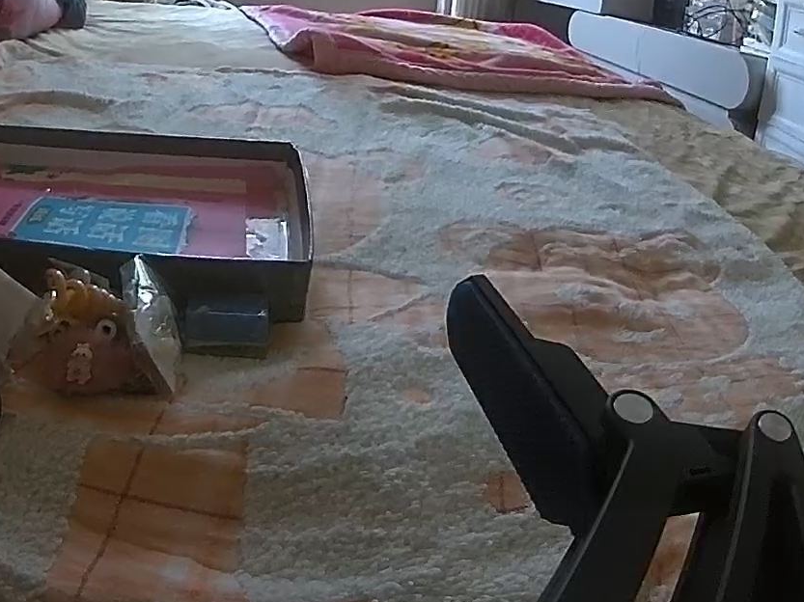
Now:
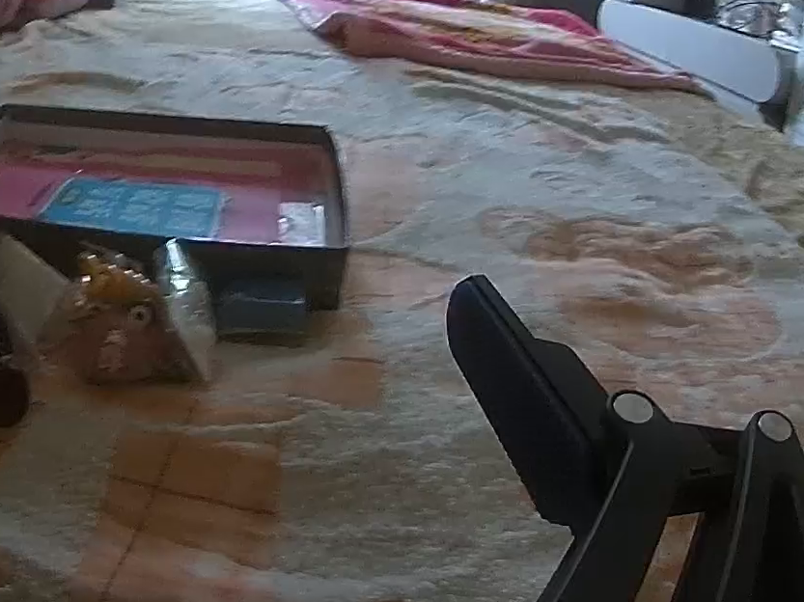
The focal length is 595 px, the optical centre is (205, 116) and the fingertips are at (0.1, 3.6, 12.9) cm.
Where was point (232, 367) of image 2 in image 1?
[196, 378]
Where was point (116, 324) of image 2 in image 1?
[83, 338]
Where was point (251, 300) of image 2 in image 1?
[215, 313]
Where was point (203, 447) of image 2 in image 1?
[169, 455]
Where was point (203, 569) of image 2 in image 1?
[171, 573]
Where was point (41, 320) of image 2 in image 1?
[11, 336]
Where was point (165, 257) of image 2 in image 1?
[131, 272]
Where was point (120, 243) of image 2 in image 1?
[87, 260]
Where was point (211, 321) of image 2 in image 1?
[175, 334]
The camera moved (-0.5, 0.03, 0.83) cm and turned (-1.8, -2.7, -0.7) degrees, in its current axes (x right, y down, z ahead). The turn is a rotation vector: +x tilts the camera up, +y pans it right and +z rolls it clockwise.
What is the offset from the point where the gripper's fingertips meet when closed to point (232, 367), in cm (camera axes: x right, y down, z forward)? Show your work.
In image 1: (196, 378)
Lens distortion: too large to triangulate
Depth: about 24.9 cm
Right of the camera: about 1.2 cm
Down from the camera: about 11.2 cm
From the fingertips = (right, down, depth) - fingertips = (1.2, 11.2, 24.9) - (0.1, 3.6, 12.9) = (1.1, 7.6, 12.0) cm
Is that point where the fingertips would close? no
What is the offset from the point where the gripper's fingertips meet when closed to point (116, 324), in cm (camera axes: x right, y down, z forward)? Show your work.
In image 1: (83, 338)
Lens distortion: too large to triangulate
Depth: about 24.2 cm
Right of the camera: about -3.8 cm
Down from the camera: about 8.9 cm
From the fingertips = (right, down, depth) - fingertips = (-3.8, 8.9, 24.2) - (0.1, 3.6, 12.9) = (-3.9, 5.3, 11.3) cm
Is that point where the fingertips would close? no
